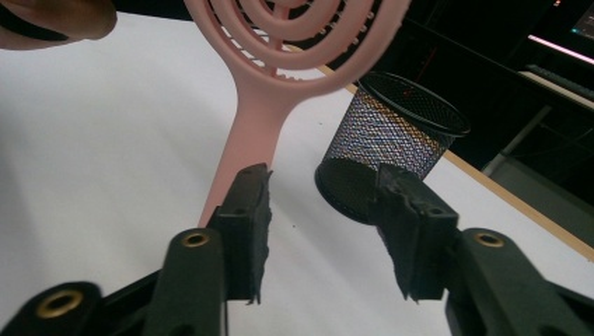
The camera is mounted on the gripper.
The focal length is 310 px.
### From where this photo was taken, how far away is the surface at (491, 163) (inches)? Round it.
59 inches

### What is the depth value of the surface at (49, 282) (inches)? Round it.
5 inches

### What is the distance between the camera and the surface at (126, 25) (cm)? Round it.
39 centimeters

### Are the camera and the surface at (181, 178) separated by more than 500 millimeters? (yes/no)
no

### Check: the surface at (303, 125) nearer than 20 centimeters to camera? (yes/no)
no

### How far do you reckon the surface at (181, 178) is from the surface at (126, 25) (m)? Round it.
0.29 meters

